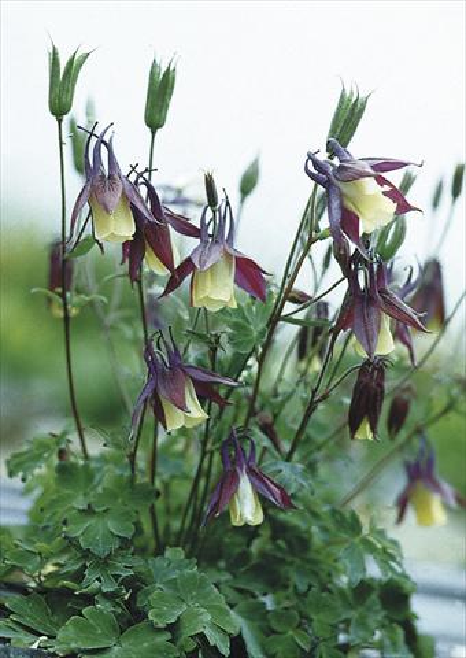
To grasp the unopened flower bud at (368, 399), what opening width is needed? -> About 10 mm.
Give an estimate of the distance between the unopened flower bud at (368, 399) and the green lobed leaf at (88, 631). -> About 114 mm.
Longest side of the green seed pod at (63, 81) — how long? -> About 21 mm.
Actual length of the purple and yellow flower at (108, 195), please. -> About 32 mm.
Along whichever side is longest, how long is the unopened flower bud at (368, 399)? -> About 26 mm.
